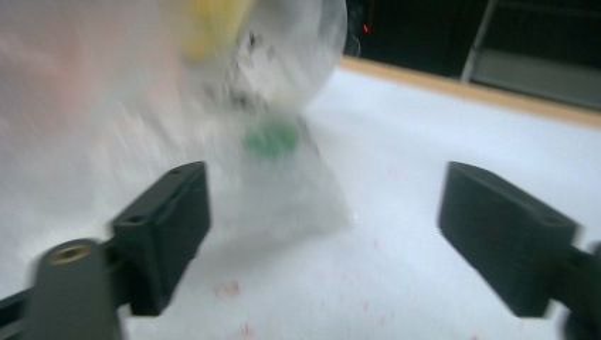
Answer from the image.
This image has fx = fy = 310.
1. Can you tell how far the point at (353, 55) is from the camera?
about 192cm
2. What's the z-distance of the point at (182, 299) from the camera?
about 18cm
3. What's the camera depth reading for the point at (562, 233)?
about 6cm
